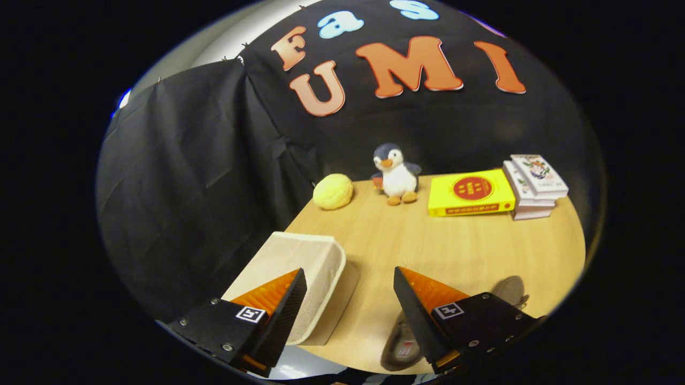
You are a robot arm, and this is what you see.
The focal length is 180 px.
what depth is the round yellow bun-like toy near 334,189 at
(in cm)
about 65.9 centimetres
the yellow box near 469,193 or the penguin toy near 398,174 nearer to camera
the yellow box
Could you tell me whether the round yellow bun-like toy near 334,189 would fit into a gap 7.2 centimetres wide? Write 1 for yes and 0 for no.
0
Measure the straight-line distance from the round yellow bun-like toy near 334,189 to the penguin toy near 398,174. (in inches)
about 9.6 inches
